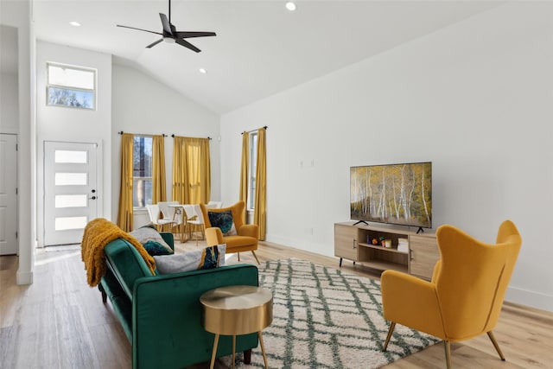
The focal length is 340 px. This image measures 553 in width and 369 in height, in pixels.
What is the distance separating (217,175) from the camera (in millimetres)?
9250

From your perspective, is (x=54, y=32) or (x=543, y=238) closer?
(x=543, y=238)

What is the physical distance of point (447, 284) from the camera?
2.03 metres

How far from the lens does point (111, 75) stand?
25.6 feet

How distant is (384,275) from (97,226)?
2.19 m

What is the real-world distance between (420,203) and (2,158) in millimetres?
6557

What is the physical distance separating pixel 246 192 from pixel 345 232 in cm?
356

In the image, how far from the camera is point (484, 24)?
3.76 meters

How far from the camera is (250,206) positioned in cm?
809

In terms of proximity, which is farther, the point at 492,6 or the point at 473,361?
the point at 492,6

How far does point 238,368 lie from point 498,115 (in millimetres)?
3556

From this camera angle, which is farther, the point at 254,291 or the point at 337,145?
the point at 337,145

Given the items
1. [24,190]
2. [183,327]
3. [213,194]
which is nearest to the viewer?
[183,327]

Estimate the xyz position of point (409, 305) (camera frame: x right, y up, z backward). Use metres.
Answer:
(0.87, -0.79, -2.24)

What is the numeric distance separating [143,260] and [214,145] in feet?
24.3

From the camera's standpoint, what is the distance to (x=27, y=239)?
4.18m

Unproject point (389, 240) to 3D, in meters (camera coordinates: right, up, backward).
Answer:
(1.47, -0.73, -4.46)

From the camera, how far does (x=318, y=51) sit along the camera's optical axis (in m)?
5.25

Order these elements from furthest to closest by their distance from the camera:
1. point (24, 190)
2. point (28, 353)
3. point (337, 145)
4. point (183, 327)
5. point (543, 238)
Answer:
1. point (337, 145)
2. point (24, 190)
3. point (543, 238)
4. point (28, 353)
5. point (183, 327)

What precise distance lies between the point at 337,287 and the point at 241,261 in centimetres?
192

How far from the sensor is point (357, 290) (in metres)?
3.82

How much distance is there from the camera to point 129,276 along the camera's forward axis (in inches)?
77.4

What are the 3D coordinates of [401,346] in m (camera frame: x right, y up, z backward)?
(0.91, -1.18, -2.49)
